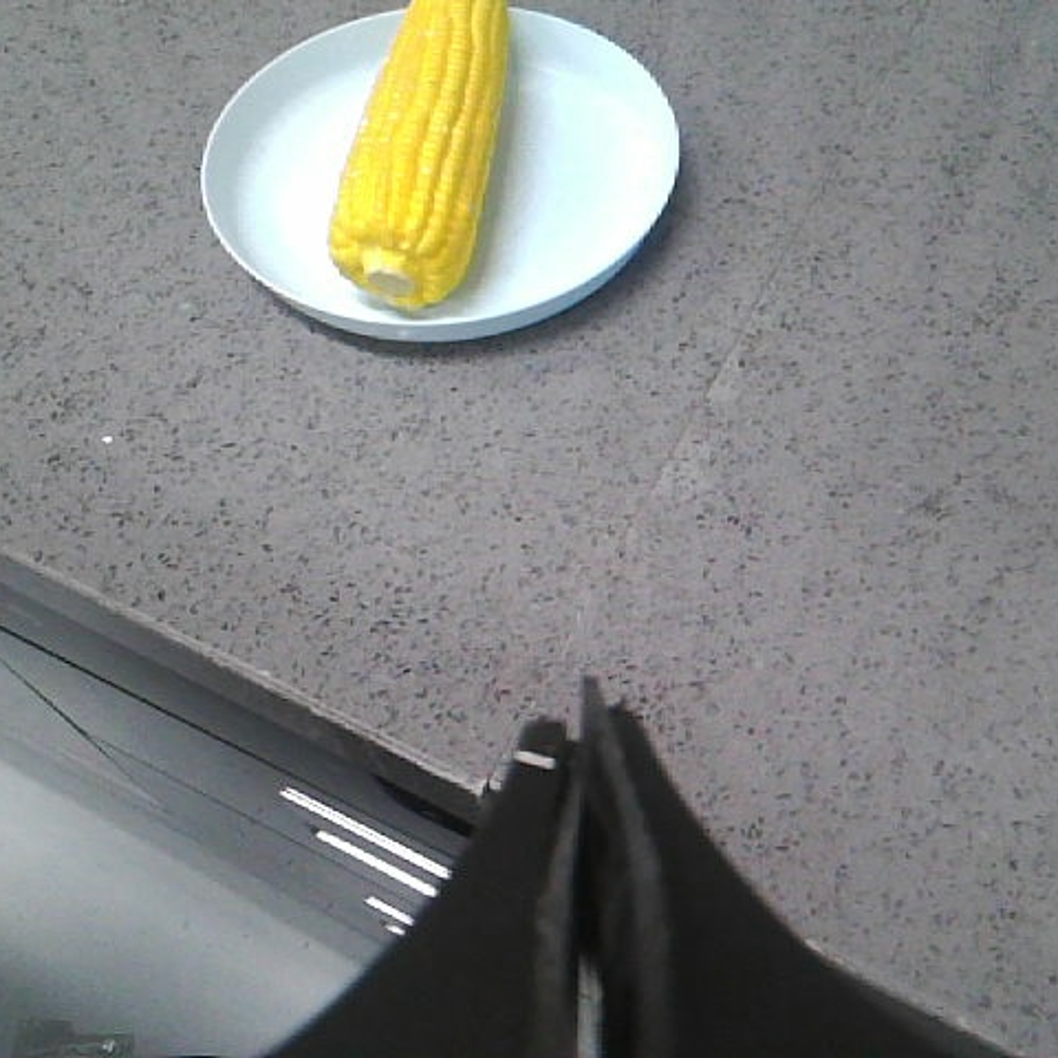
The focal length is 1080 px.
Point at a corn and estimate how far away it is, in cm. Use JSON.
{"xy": [408, 208], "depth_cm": 36.9}
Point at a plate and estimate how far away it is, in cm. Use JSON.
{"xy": [589, 148], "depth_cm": 44.6}
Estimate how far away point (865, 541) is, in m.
0.345
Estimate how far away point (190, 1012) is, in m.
0.997
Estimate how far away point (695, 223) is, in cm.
42.5
